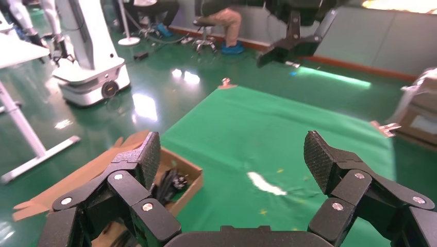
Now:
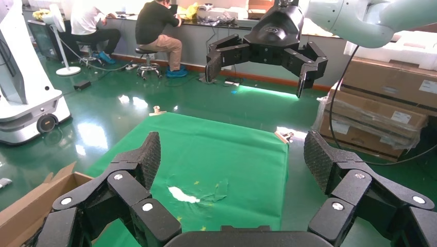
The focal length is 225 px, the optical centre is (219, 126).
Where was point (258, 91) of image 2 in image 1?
[321, 75]
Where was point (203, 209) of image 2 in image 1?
[292, 205]
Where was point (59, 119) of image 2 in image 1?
[120, 87]
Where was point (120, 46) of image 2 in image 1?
[177, 18]
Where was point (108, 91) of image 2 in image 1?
[163, 64]
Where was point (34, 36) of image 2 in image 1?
[102, 6]
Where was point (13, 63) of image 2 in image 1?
[85, 29]
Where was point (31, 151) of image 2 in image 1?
[95, 114]
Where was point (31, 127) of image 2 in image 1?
[97, 92]
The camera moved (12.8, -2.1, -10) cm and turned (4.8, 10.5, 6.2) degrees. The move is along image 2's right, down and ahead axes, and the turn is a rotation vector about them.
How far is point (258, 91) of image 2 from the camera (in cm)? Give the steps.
Same point in image 1: (321, 75)
Lens distortion: small
Without the rotation = (321, 75) rotated by (-4.8, -10.5, -6.2) degrees = (269, 89)
Shift in x = 269 − 258 = 11 px
Pixels from centre = 269 − 219 = 50 px
Depth = (focal length × move right − pixels from centre × move ahead) ÷ shift = (225 × 12.8 − 50 × (-10)) ÷ 11 = (2880 − (-500)) ÷ 11 = 3380 ÷ 11 = 307.3 cm
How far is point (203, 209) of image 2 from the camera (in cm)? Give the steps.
Same point in image 1: (292, 205)
Lens distortion: small
Without the rotation = (292, 205) rotated by (-4.8, -10.5, -6.2) degrees = (259, 217)
Shift in x = 259 − 203 = 56 px
Pixels from centre = 259 − 219 = 40 px
Depth = (focal length × move right − pixels from centre × move ahead) ÷ shift = (225 × 12.8 − 40 × (-10)) ÷ 56 = (2880 − (-400)) ÷ 56 = 3280 ÷ 56 = 58.6 cm
